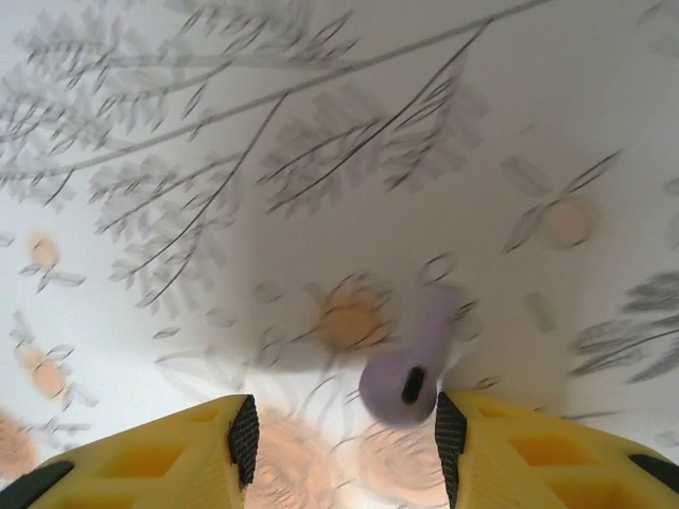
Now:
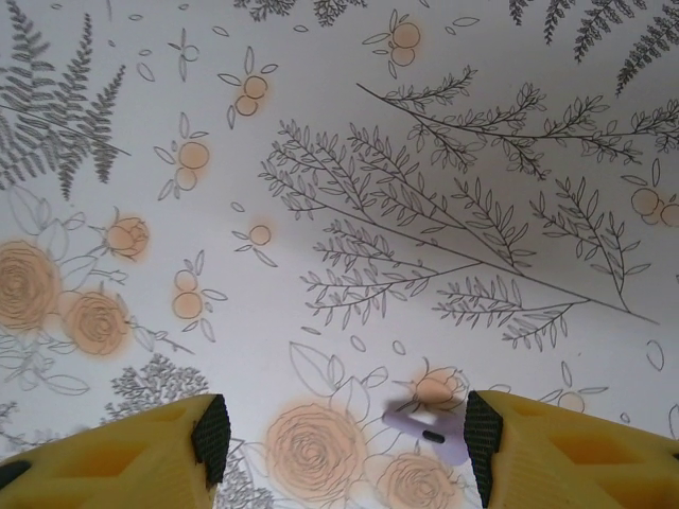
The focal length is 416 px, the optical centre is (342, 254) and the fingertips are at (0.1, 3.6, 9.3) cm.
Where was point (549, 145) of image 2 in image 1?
out of view
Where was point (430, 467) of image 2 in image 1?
[416, 429]
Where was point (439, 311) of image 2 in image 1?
[278, 209]
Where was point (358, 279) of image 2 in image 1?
[163, 234]
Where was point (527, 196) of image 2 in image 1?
out of view
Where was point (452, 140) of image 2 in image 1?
out of view
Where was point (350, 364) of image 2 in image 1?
[231, 349]
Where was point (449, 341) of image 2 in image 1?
[319, 243]
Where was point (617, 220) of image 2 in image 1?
out of view
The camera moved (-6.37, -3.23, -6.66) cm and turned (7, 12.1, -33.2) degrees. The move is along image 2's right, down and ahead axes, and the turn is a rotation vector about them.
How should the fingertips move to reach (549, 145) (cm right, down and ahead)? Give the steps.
Match in image 1: out of view, so can't triangulate
Depth by eye ≈ 14.9 cm
Right of the camera = (x - centre x) · depth / focal length = (549 - 342) · 14.9 / 416 = 7.4 cm
Down from the camera = (y - centre y) · depth / focal length = (145 - 254) · 14.9 / 416 = -3.9 cm
Offset = (right, down, depth) - fingertips = (7.4, -3.9, 14.9) - (0.1, 3.6, 9.3) = (7.3, -7.5, 5.6) cm
Between the fingers? no
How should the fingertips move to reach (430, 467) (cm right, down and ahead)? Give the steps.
Match in image 1: (416, 429)
Lens distortion: small
Corrected for the turn = (416, 429) rotated by (-7, -12.1, 33.2) degrees = (203, 480)
Parallax in x = 203 - 430 = -227 px
Pixels from centre = 203 - 342 = -139 px
Depth = (focal length · move right - pixels from centre · move ahead) / parallax = (416 · (-6.37) - (-139) · (-6.66)) / (-227) = (-2649.92 - 925.74) / (-227) = -3575.66 / (-227) = 15.8 cm
Right of the camera = (x - centre x) · depth / focal length = (430 - 342) · 15.8 / 416 = 3.3 cm
Down from the camera = (y - centre y) · depth / focal length = (467 - 254) · 15.8 / 416 = 8.1 cm
Offset = (right, down, depth) - fingertips = (3.3, 8.1, 15.8) - (0.1, 3.6, 9.3) = (3.2, 4.5, 6.5) cm
Between the fingers? no
